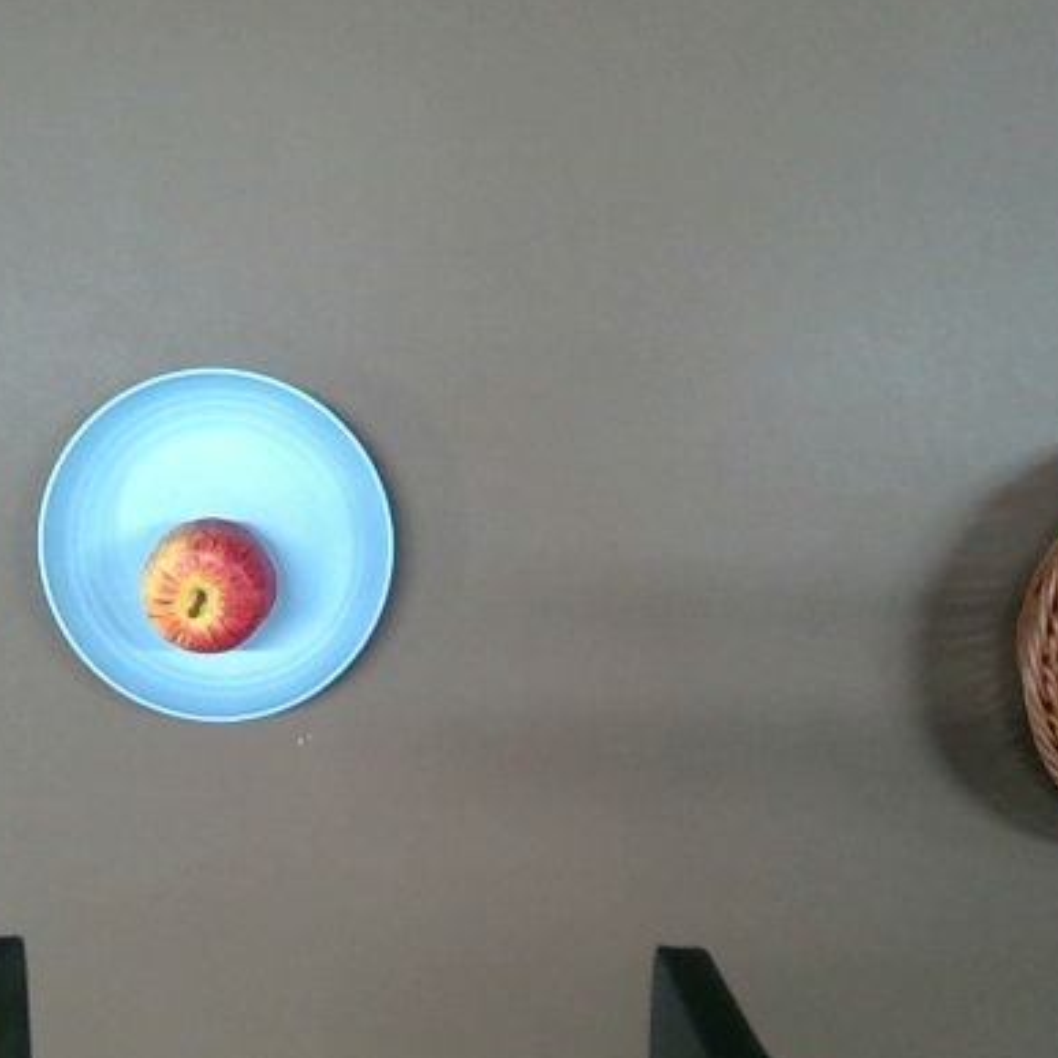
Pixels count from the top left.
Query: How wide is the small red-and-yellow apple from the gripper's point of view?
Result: about 7.0 centimetres
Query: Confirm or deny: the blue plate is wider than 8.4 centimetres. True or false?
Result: true
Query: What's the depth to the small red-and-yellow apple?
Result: about 56.1 centimetres
